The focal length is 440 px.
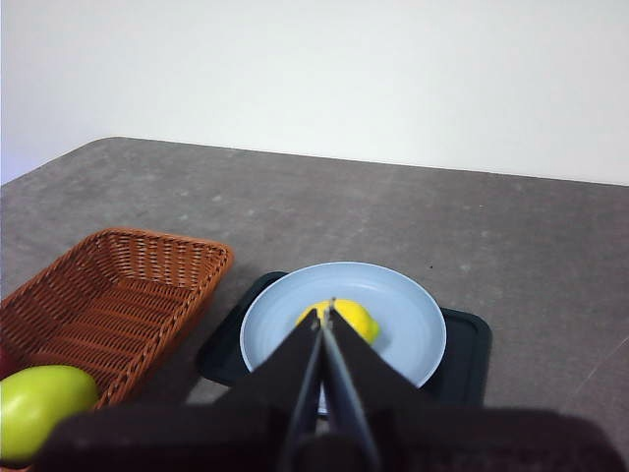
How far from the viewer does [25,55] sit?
965mm

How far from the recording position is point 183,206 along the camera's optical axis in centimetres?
71.4

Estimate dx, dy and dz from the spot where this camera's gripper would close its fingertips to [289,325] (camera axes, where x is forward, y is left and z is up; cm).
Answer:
(33.9, 3.5, -6.6)

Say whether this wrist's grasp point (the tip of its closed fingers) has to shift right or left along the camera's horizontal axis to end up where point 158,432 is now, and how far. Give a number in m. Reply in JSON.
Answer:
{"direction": "left", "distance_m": 0.021}

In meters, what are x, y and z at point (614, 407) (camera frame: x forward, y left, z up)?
(0.375, -0.247, -0.147)

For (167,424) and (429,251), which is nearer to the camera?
(167,424)

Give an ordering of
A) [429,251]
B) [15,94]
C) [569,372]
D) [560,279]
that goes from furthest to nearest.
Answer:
1. [15,94]
2. [429,251]
3. [560,279]
4. [569,372]

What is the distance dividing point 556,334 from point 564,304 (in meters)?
0.05

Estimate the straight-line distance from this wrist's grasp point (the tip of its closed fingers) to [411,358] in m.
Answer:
0.32

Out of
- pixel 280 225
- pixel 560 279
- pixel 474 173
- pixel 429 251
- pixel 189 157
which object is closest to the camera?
pixel 560 279

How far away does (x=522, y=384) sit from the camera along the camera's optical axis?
15.76 inches

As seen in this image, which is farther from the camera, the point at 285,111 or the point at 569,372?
the point at 285,111

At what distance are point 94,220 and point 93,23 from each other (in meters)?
0.44

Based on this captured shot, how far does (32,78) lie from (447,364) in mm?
1066

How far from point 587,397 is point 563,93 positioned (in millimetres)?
454

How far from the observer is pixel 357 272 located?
0.51 meters

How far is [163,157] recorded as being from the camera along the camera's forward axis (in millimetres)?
885

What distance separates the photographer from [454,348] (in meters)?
0.43

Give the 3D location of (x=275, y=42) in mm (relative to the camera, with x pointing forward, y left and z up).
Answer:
(766, 80, 330)

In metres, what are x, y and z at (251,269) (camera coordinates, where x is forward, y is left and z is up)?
(0.566, 0.091, -0.045)

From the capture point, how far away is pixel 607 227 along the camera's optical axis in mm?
599

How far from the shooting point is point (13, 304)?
44.2 cm

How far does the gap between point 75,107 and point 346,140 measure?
0.64m

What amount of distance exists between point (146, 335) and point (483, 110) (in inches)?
22.98

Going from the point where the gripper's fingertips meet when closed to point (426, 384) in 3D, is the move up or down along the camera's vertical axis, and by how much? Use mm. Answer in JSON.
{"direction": "down", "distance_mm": 106}

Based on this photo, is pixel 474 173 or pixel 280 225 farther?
pixel 474 173

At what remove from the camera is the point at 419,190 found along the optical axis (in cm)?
71.6
